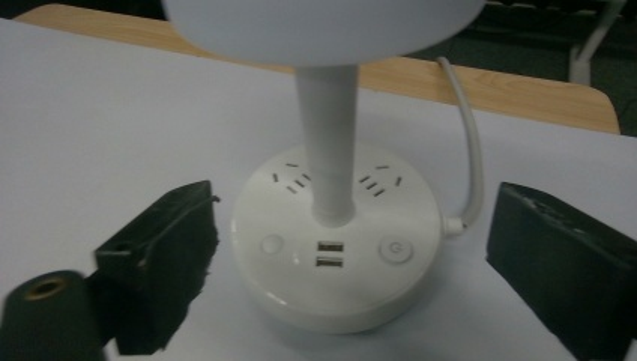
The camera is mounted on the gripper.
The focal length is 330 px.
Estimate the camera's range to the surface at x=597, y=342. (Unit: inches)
About 2.5 in from the camera.
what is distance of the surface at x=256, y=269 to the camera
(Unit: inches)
Close to 6.3 in.
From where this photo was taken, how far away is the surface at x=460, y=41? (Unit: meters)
1.639 m, roughly.
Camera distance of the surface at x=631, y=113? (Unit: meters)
1.211 m.
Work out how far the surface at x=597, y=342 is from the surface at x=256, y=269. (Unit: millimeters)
My estimate is 130 mm.
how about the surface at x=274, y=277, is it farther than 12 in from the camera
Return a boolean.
False
